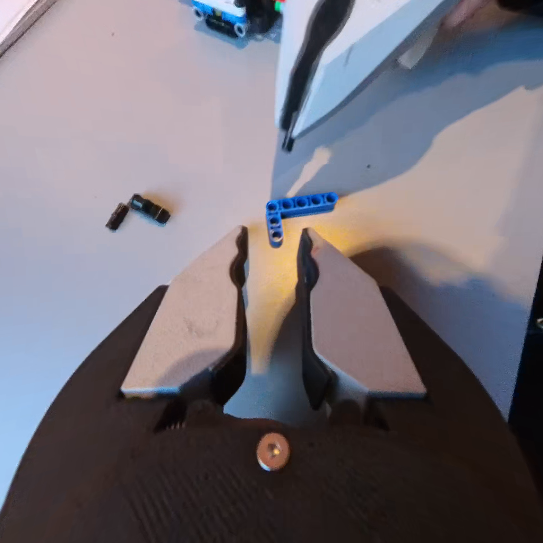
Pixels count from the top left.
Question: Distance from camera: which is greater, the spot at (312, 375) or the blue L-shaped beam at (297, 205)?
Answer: The blue L-shaped beam at (297, 205)

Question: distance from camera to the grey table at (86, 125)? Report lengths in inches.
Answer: 6.8 inches

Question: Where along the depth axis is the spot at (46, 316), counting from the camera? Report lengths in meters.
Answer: 0.152 meters

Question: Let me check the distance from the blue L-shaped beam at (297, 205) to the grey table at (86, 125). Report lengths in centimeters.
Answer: 14.3 centimeters

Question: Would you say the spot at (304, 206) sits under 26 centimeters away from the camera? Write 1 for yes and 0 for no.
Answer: 1

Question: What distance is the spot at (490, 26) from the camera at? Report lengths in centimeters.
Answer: 17.2 centimeters

